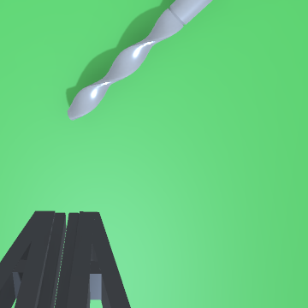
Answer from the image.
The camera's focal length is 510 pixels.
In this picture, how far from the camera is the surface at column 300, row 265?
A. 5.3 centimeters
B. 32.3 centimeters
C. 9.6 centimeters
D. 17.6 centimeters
D.
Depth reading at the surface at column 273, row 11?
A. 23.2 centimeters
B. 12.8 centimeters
B.
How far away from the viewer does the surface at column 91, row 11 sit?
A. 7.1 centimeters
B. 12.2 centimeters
B.
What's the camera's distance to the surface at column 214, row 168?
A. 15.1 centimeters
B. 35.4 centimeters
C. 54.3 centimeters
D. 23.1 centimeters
A.
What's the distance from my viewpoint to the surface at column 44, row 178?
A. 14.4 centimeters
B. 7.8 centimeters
A.
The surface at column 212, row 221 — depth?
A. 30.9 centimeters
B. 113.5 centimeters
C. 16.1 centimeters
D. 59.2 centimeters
C.
